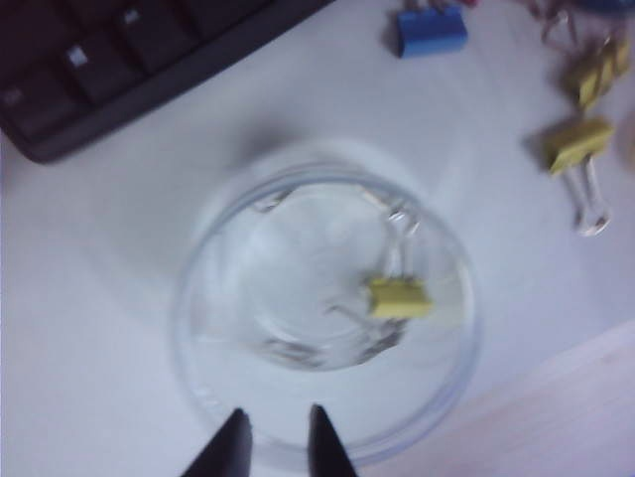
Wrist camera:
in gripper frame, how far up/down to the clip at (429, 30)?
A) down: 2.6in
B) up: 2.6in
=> B) up: 2.6in
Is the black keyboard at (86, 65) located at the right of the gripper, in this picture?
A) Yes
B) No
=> B) No
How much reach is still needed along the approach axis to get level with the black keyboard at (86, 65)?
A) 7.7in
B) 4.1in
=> B) 4.1in
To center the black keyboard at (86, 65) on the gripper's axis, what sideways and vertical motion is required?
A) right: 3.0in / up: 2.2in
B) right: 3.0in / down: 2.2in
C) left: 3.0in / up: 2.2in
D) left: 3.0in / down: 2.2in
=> C) left: 3.0in / up: 2.2in
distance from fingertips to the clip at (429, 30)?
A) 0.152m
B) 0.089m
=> A) 0.152m
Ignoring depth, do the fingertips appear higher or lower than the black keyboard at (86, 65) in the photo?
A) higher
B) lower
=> B) lower
